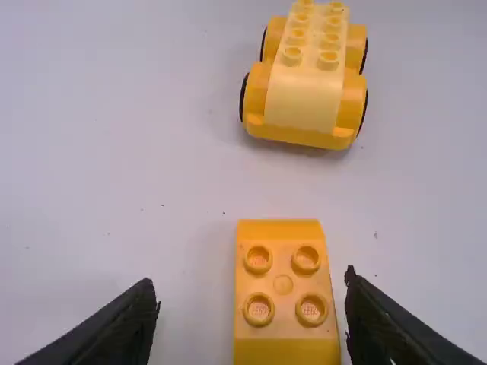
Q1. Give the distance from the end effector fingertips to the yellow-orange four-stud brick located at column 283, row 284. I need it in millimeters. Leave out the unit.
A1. 11

